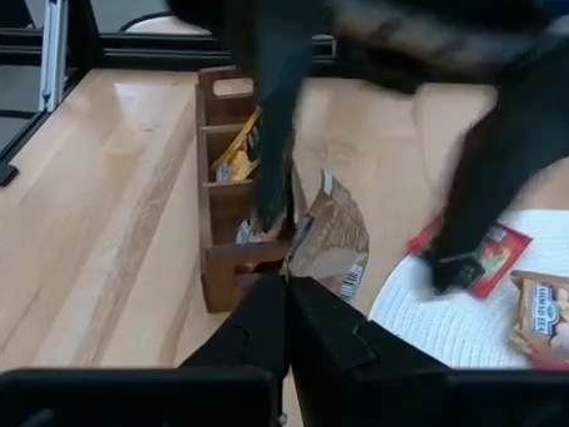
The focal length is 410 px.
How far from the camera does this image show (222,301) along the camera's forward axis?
275mm

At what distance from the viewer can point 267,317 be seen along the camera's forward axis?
0.244ft

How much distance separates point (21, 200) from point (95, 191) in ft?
0.229

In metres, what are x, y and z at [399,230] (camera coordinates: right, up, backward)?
(0.094, -0.014, -0.343)

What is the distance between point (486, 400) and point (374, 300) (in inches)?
10.49

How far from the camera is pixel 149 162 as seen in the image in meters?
0.402

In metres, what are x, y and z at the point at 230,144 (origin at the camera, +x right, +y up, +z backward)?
(-0.049, 0.062, -0.358)

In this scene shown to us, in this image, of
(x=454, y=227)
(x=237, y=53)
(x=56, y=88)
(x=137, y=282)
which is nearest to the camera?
(x=454, y=227)

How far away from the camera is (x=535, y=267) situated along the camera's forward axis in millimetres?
319

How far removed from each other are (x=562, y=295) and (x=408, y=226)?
11.2 cm

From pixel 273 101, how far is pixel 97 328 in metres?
0.234

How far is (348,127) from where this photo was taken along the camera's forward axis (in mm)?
448

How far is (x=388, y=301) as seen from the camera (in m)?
0.294

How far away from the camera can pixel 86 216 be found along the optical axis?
0.346 meters

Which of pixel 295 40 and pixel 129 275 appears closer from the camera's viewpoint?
pixel 295 40

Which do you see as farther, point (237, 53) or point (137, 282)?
point (137, 282)

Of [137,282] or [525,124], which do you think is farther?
[137,282]

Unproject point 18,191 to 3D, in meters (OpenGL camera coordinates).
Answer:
(-0.261, 0.021, -0.367)

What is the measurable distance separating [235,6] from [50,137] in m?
0.391

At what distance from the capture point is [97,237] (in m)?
0.328

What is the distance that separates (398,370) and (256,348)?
0.021m

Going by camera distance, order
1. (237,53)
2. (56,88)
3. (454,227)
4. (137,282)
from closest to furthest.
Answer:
(454,227) → (237,53) → (137,282) → (56,88)

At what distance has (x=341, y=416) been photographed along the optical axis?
63 millimetres
